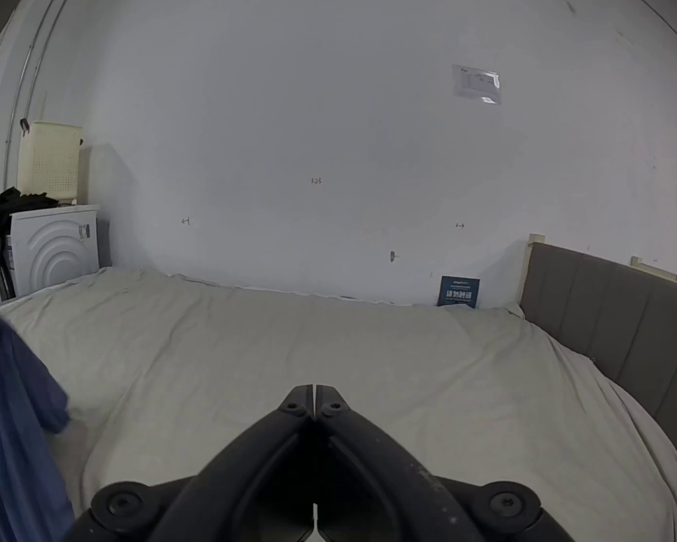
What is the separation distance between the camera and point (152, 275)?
109.2 centimetres

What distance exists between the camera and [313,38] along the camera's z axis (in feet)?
3.155

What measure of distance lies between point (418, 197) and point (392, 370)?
0.741 m

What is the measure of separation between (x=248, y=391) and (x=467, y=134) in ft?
3.917

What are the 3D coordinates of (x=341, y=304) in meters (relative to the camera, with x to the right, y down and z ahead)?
(0.011, 0.124, 1.034)

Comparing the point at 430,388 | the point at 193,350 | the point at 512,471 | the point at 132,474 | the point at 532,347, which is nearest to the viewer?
the point at 132,474

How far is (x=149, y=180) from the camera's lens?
3.902ft

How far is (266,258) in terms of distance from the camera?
119.7 cm

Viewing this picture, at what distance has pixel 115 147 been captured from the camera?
1173 mm

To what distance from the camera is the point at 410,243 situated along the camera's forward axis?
112.0 centimetres

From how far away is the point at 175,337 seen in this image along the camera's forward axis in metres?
0.609

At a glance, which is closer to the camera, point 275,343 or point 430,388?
point 430,388

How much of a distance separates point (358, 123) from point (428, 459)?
113.1 centimetres

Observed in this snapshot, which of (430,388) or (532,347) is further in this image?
(532,347)

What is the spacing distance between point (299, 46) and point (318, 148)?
524 millimetres

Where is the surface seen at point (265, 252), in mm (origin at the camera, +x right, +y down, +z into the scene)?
(-322, -82, 1193)

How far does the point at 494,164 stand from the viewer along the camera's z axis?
3.308ft

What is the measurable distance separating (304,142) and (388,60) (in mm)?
530

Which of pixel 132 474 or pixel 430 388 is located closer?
pixel 132 474

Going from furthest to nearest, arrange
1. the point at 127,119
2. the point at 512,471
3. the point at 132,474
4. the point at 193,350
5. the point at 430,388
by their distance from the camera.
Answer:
1. the point at 127,119
2. the point at 193,350
3. the point at 430,388
4. the point at 512,471
5. the point at 132,474

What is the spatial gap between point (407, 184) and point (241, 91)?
0.865 m

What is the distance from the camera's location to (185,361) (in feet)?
1.718

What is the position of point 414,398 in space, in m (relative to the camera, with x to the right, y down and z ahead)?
(0.150, 0.247, 0.491)
